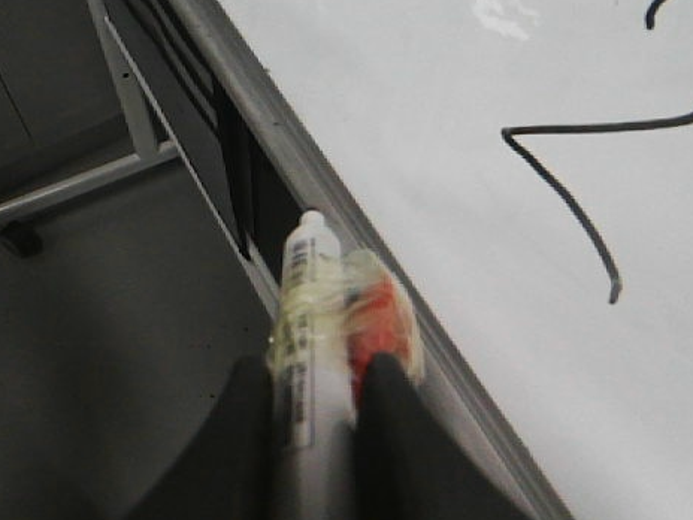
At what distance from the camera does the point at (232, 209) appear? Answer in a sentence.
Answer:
The point at (232, 209) sits about 65 cm away.
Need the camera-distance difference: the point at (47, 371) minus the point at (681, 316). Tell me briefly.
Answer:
Something like 98 cm.
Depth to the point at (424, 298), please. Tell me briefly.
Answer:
25 cm, roughly.
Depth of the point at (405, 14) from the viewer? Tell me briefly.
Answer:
Maybe 25 cm.
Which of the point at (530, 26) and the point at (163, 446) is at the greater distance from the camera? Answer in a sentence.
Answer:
The farther one is the point at (163, 446).
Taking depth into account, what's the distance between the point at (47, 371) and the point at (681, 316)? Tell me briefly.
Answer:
Approximately 114 cm.
